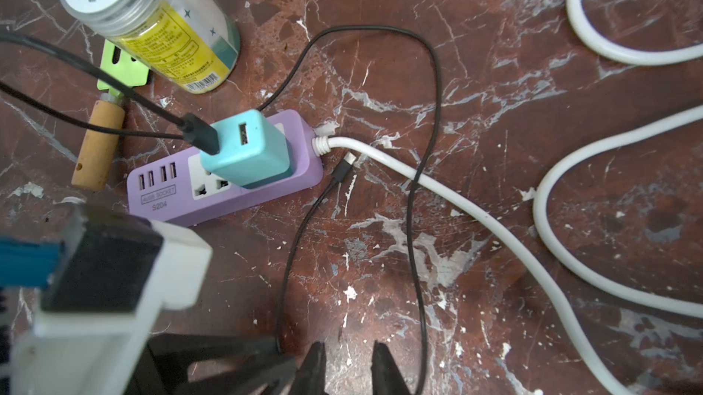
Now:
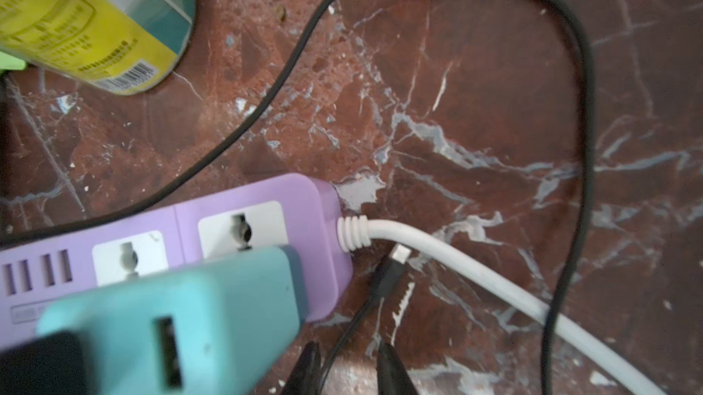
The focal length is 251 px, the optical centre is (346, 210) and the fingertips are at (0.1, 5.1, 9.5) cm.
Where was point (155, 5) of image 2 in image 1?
[222, 44]
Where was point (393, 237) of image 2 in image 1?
[342, 145]
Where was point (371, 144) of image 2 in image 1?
[331, 105]
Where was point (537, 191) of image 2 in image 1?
[416, 119]
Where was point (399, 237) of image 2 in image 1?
[345, 144]
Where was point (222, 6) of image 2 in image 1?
[254, 45]
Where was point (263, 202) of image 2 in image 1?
[275, 123]
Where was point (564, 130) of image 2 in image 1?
[427, 87]
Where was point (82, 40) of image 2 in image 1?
[190, 60]
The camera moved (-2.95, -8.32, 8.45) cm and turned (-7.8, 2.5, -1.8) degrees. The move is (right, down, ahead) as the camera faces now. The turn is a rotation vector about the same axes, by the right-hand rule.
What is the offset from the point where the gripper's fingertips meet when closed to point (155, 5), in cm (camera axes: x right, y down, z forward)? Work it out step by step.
Same point in image 1: (222, 44)
Lens distortion: small
Without the rotation = (222, 44) rotated by (7.8, -2.5, 1.8) degrees = (200, -20)
Parallax in x = 200 − 155 = 45 px
Pixels from centre = 200 − 346 = -146 px
Depth = (focal length × move right − pixels from centre × move ahead) ÷ parallax = (251 × (-2.95) − (-146) × 8.45) ÷ 45 = (-740.45 − (-1233.7)) ÷ 45 = 493.25 ÷ 45 = 11.0 cm
Right of the camera ≈ -8.4 cm
Down from the camera ≈ -8.5 cm
From the fingertips = (right, down, depth) − fingertips = (-8.4, -8.5, 11.0) − (0.1, 5.1, 9.5) = (-8.5, -13.6, 1.5) cm
Would the fingertips close on that exact spot? no
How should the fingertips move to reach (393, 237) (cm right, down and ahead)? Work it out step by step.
Same point in image 1: (342, 145)
Lens distortion: small
Without the rotation = (342, 145) rotated by (7.8, -2.5, 1.8) degrees = (333, 107)
Parallax in y = 107 − 237 = -130 px
Pixels from centre = 107 − 210 = -103 px
Depth = (focal length × move down − pixels from centre × move ahead) ÷ parallax = (251 × (-8.32) − (-103) × 8.45) ÷ (-130) = (-2088.32 − (-870.35)) ÷ (-130) = -1217.97 ÷ (-130) = 9.4 cm
Right of the camera = (x − centre x) × depth ÷ focal length = (393 − 346) × 9.4 ÷ 251 = 1.8 cm
Down from the camera = (y − centre y) × depth ÷ focal length = (237 − 210) × 9.4 ÷ 251 = 1.0 cm
From the fingertips = (right, down, depth) − fingertips = (1.8, 1.0, 9.4) − (0.1, 5.1, 9.5) = (1.7, -4.1, -0.1) cm
Would the fingertips close on that exact spot? no
